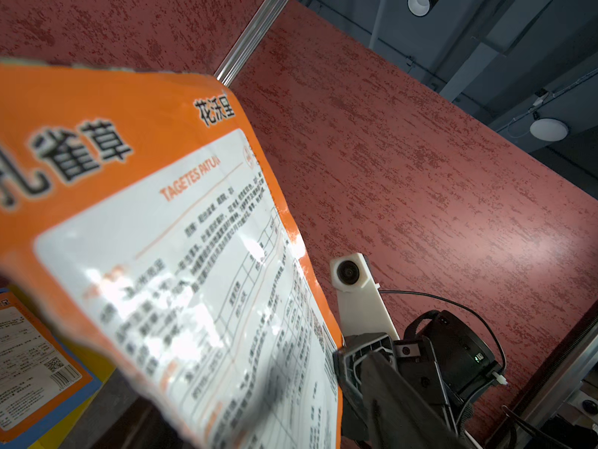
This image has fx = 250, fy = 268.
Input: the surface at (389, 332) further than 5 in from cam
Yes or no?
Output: Yes
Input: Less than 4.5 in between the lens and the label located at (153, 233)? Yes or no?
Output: Yes
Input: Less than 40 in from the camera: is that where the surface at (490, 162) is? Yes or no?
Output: Yes
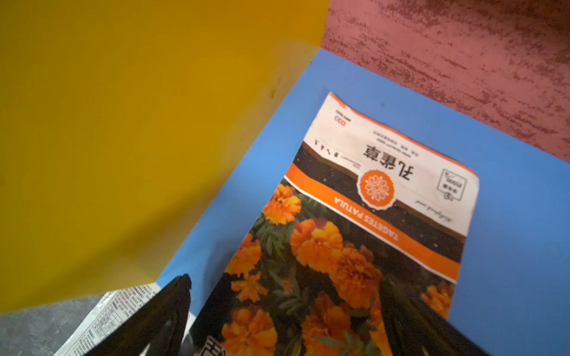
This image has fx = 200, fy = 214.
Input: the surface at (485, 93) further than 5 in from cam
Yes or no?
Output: Yes
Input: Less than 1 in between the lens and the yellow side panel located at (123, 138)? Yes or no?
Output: No
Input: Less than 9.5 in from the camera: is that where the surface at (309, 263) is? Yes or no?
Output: Yes
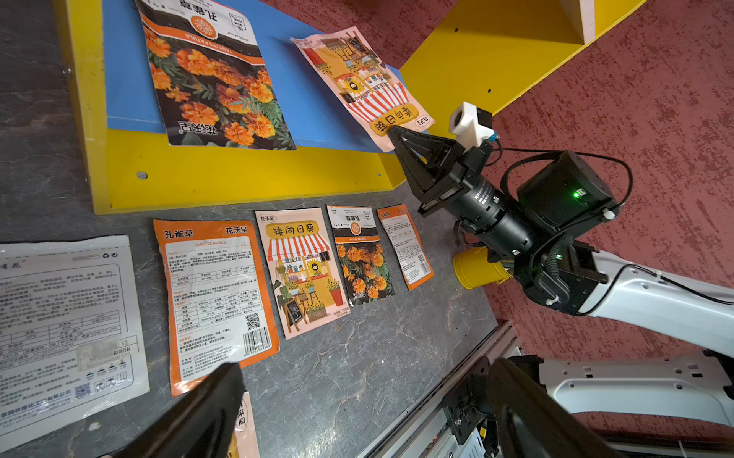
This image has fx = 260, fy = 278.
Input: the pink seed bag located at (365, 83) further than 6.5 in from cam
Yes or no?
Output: Yes
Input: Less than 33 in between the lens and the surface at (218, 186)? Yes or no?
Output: Yes
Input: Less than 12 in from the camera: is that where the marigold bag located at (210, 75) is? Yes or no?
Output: Yes
